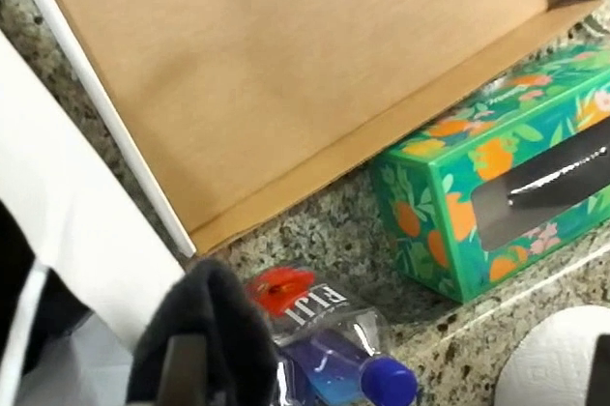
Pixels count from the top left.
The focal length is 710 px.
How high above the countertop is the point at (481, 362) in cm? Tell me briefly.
The point at (481, 362) is 0.0 cm above the countertop.

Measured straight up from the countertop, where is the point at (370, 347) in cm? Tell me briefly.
Measured up from the countertop, the point at (370, 347) is at 2.9 cm.

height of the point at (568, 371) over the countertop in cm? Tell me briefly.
Relative to the countertop, the height of the point at (568, 371) is 5.3 cm.

